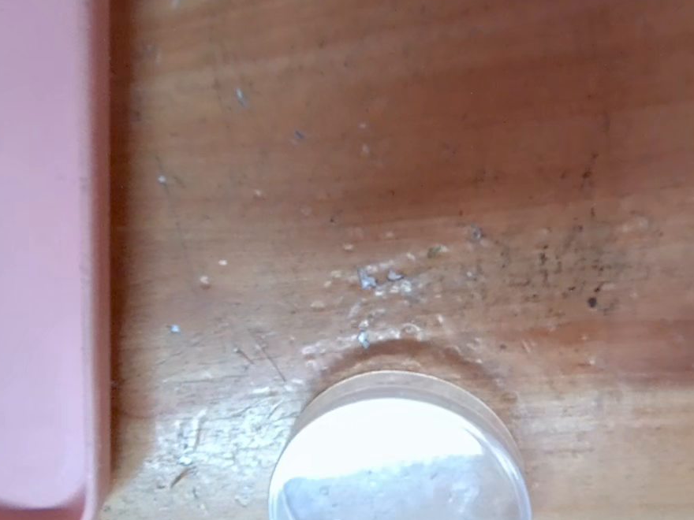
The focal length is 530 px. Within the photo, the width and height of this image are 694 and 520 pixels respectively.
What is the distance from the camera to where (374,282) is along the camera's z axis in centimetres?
12.1

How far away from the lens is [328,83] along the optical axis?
0.372 ft

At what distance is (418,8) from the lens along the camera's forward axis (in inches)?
4.20

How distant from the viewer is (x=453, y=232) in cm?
11.5

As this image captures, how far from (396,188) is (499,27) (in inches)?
1.39

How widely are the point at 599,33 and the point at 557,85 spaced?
11mm

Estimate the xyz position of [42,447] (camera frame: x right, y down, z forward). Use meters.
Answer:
(-0.083, 0.049, 0.150)

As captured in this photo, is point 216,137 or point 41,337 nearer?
point 216,137

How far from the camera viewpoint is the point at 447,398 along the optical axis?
12.2 cm

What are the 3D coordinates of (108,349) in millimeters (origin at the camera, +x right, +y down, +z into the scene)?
(-57, 21, 134)

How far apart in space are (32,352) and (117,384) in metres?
0.022

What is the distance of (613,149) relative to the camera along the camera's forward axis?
0.344 feet

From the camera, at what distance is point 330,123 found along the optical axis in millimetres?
115

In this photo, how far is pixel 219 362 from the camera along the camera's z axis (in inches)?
5.29

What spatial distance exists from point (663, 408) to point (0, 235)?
162 millimetres

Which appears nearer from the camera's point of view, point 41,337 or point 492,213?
point 492,213
